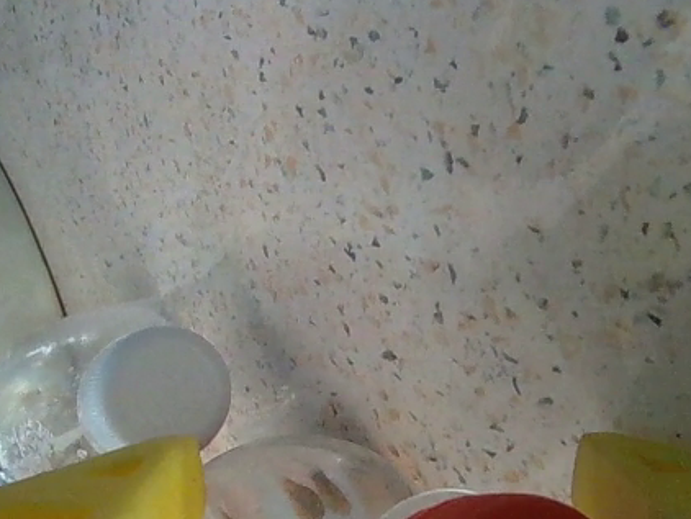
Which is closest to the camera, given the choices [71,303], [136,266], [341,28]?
[341,28]

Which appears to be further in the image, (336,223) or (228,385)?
(228,385)

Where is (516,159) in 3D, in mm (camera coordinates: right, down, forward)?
(24, -14, 89)

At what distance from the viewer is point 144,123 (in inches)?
7.27

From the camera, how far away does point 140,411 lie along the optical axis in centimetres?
14.5

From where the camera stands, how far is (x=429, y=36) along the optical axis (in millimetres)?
93

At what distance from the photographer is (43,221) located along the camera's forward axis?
323 millimetres

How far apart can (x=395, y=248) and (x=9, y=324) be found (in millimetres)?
292

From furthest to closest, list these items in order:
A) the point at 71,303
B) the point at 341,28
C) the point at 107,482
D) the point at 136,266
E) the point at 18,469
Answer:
the point at 71,303 > the point at 136,266 > the point at 18,469 > the point at 341,28 > the point at 107,482

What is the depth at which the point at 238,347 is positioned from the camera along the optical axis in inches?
7.57

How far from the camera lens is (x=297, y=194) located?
0.14 meters

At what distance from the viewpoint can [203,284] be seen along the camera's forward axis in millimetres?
194

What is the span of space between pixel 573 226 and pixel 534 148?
0.039 ft

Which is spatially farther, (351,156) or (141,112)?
(141,112)

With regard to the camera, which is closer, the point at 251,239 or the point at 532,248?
the point at 532,248

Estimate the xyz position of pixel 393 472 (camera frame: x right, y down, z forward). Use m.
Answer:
(0.011, 0.047, 0.144)

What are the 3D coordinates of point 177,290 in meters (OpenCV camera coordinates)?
(-0.055, 0.010, 0.214)

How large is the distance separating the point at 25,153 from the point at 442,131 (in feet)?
0.87

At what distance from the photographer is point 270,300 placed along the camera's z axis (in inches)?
6.46

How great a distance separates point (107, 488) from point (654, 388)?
0.231 ft

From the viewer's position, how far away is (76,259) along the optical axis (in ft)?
0.99

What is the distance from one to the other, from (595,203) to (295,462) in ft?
0.30

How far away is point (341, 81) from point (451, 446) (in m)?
0.07
